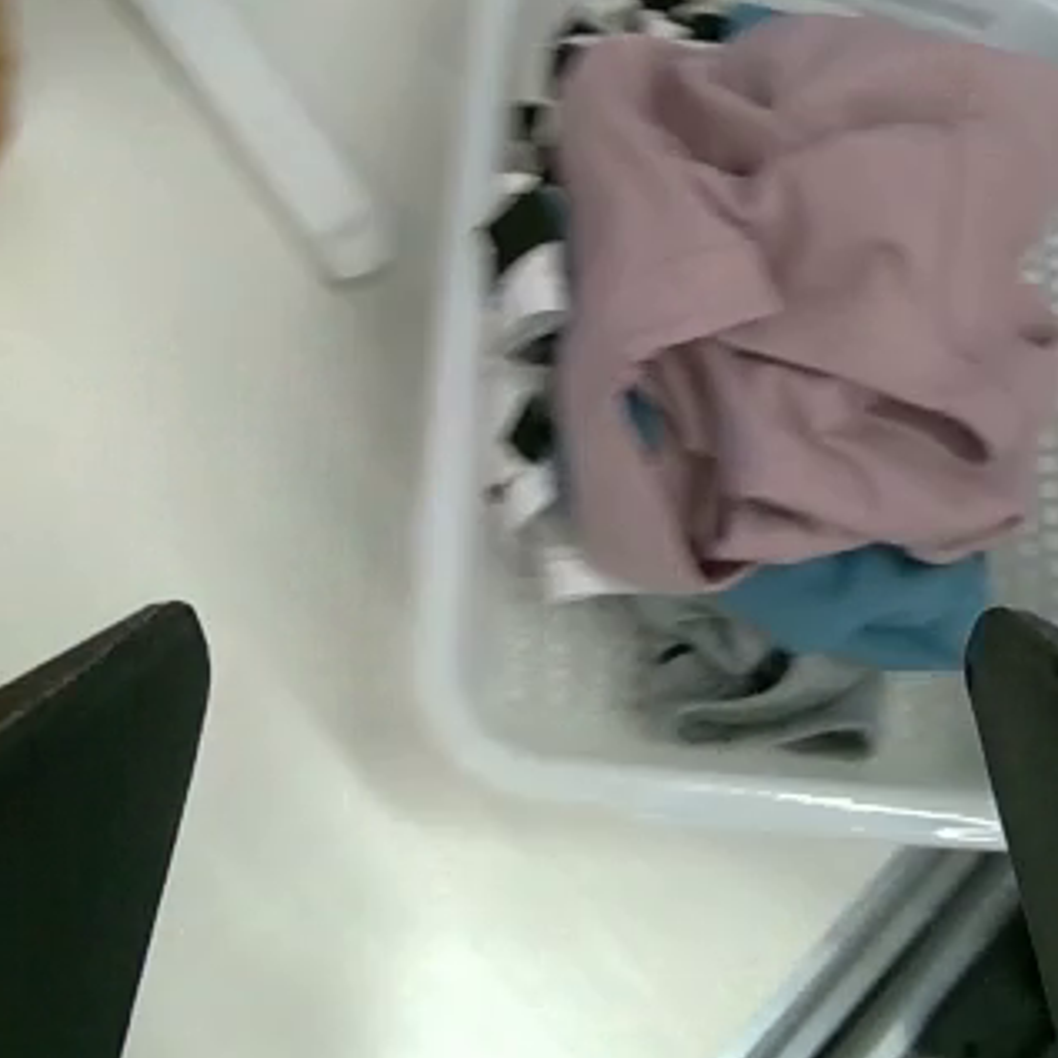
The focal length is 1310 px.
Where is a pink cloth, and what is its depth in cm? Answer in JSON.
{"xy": [816, 201], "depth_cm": 39.9}
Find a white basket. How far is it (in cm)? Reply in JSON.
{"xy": [525, 679], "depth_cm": 47.3}
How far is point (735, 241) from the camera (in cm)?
40.4
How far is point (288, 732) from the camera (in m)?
0.450
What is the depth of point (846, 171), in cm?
39.7
